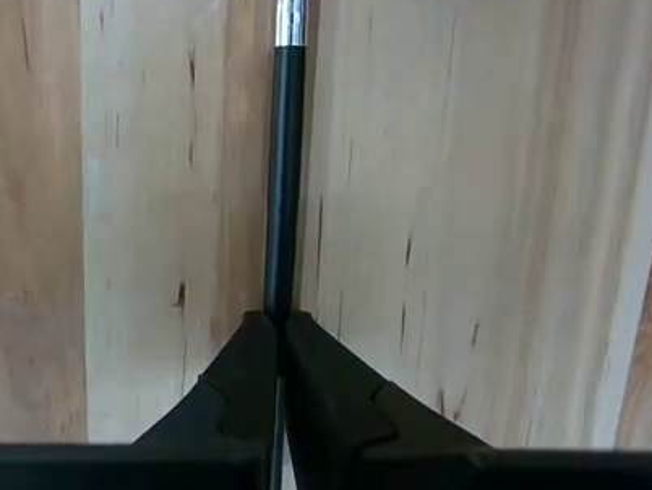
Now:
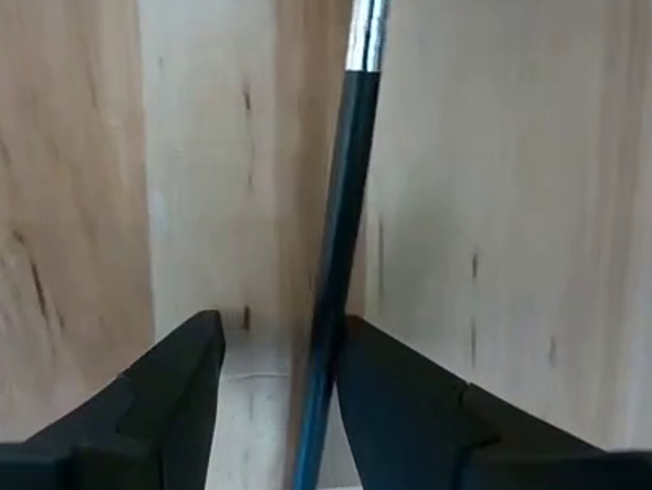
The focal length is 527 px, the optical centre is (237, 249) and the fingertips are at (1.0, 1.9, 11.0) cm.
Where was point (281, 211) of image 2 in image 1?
[222, 185]
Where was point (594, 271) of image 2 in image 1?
[519, 257]
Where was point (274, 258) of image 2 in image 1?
[214, 234]
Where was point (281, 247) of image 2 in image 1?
[221, 222]
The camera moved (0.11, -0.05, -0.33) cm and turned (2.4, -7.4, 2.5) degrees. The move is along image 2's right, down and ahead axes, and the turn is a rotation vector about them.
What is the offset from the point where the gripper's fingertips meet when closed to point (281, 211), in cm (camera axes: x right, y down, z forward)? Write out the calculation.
In image 1: (222, 185)
Lens distortion: small
Without the rotation = (222, 185) rotated by (-2.4, 7.4, -2.5) degrees = (288, 206)
Disparity in x = 288 - 281 = 7 px, too small to triangulate
Depth ~ 10.4 cm
Right of the camera = (x - centre x) * depth / focal length = (281 - 237) * 10.4 / 527 = 0.9 cm
Down from the camera = (y - centre y) * depth / focal length = (211 - 249) * 10.4 / 527 = -0.7 cm
Offset = (right, down, depth) - fingertips = (0.9, -0.7, 10.4) - (1.0, 1.9, 11.0) = (-0.1, -2.6, -0.6) cm
If I closed now, would that point be between the fingertips? no
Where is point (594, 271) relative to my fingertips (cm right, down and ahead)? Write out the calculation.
In image 1: (519, 257)
Lens distortion: small, but the point shifts too little to triangulate reliably
Depth ~ 11.0 cm
Right of the camera = (x - centre x) * depth / focal length = (594 - 237) * 11.0 / 527 = 7.5 cm
Down from the camera = (y - centre y) * depth / focal length = (271 - 249) * 11.0 / 527 = 0.5 cm
Offset = (right, down, depth) - fingertips = (7.5, 0.5, 11.0) - (1.0, 1.9, 11.0) = (6.5, -1.4, 0.0) cm
If I closed now, would that point be between the fingertips? no
